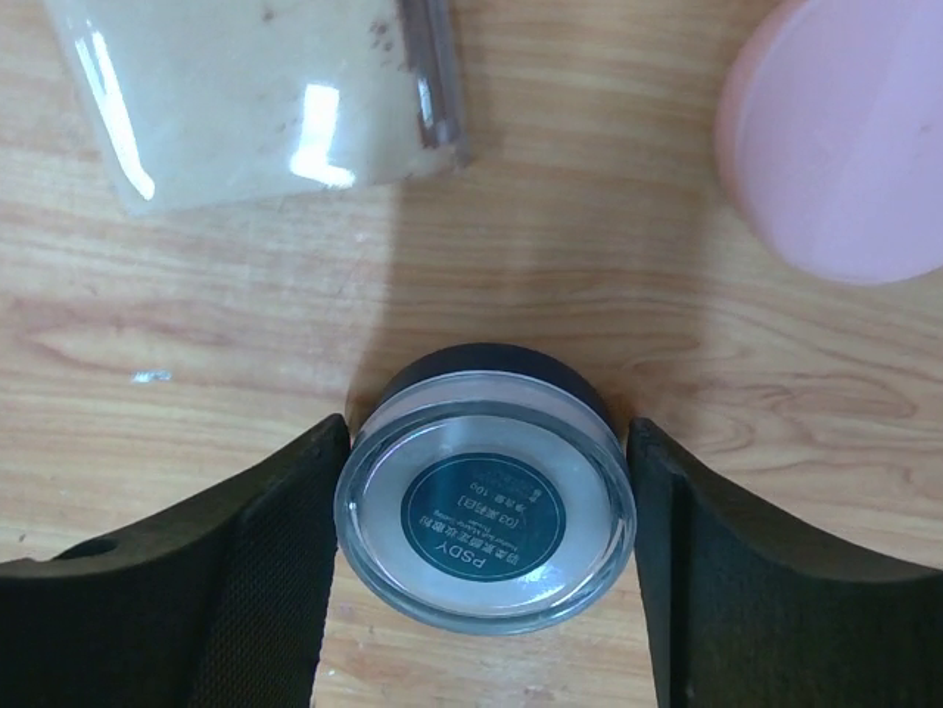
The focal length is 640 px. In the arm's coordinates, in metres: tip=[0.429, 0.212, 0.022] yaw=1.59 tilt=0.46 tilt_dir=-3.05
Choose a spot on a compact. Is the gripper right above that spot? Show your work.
Compact: pixel (485, 509)
Going straight down, the gripper lands at: (491, 433)
Error right in the image ≈ 0.001 m
Error up in the image ≈ -0.005 m
Image right, in the arm's axes = (cos(yaw), sin(yaw)) = (cos(1.59), sin(1.59)) = (-0.019, 1.000)
Image up, in the arm's axes = (-sin(yaw), cos(yaw)) = (-1.000, -0.019)
Move = error right × image right + error up × image up = 0.001 × (-0.019, 1.000) + (-0.005) × (-1.000, -0.019) = (0.005, 0.001) m
New position = tip + move = (0.429, 0.212) + (0.005, 0.001) = (0.434, 0.213) m
Distance to move = √(0.005² + 0.001²) = 0.005 m
Lined up (within 0.02 m)? 0.005 < 0.02, so yes
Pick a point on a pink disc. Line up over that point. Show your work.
Pink disc: pixel (893, 109)
Going straight down, the gripper lands at: (491, 433)
Error right in the image ≈ 0.070 m
Error up in the image ≈ 0.072 m
Image right, in the arm's axes = (cos(yaw), sin(yaw)) = (cos(1.59), sin(1.59)) = (-0.019, 1.000)
Image up, in the arm's axes = (-sin(yaw), cos(yaw)) = (-1.000, -0.019)
Move = error right × image right + error up × image up = 0.070 × (-0.019, 1.000) + 0.072 × (-1.000, -0.019) = (-0.073, 0.069) m
New position = tip + move = (0.429, 0.212) + (-0.073, 0.069) = (0.356, 0.281) m
Distance to move = √((-0.073)² + 0.069²) = 0.100 m
Lined up already (within 0.02 m)? 0.100 ≥ 0.02, so no
